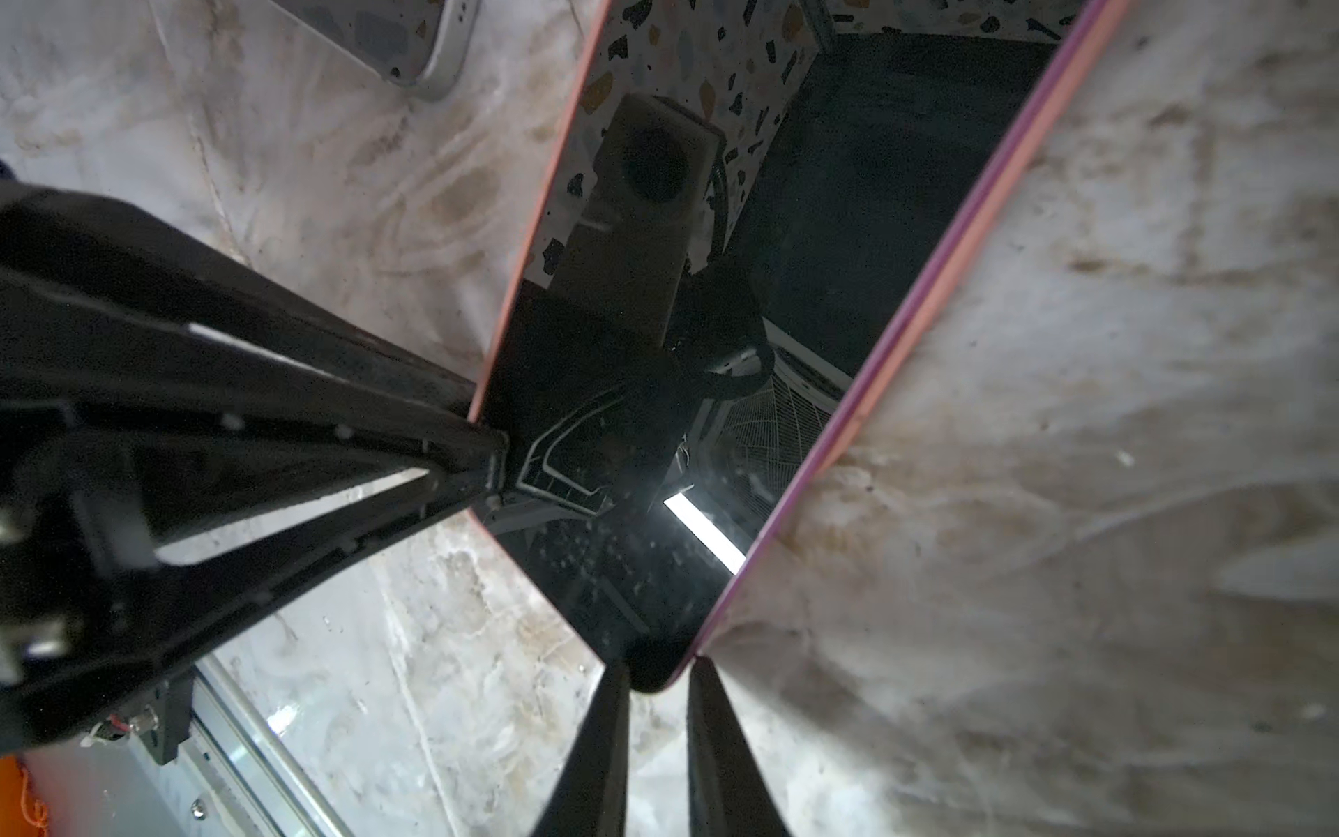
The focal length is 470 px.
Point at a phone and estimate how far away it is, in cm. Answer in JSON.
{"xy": [792, 158], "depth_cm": 8.0}
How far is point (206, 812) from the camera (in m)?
0.241
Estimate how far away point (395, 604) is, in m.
0.154
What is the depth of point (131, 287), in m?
0.083
